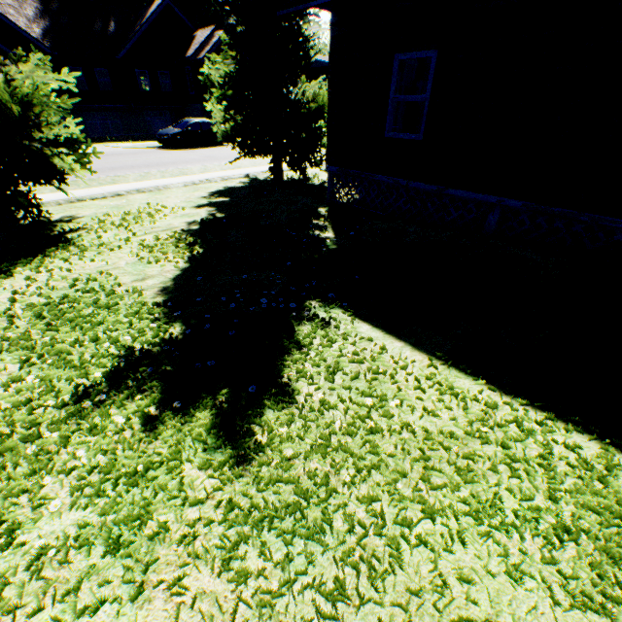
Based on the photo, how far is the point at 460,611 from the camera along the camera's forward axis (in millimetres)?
1941

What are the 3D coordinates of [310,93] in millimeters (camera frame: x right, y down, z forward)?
(-19, -8321, 11914)

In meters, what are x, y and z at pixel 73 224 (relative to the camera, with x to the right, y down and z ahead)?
(-5.98, -2.17, 7.83)

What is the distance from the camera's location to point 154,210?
9117 mm

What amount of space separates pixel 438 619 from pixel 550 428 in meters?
1.99

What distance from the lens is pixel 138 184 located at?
11.6m

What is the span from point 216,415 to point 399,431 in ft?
5.98

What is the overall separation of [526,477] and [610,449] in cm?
85

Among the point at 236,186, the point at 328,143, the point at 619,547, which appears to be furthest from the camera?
the point at 236,186

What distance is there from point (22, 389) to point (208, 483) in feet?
8.08

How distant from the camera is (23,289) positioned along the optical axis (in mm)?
5258

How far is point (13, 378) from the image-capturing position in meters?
3.56

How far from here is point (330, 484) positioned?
2.59 m

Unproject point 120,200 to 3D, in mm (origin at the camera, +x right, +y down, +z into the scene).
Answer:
(-6136, -3544, 9992)

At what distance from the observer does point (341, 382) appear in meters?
3.54

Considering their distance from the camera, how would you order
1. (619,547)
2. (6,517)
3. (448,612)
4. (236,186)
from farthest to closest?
1. (236,186)
2. (6,517)
3. (619,547)
4. (448,612)

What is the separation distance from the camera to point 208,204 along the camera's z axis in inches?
381

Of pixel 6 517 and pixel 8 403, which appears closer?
pixel 6 517

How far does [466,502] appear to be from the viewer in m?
2.44

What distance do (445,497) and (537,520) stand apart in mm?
640

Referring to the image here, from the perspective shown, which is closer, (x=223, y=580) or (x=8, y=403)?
(x=223, y=580)

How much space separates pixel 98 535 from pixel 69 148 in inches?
358
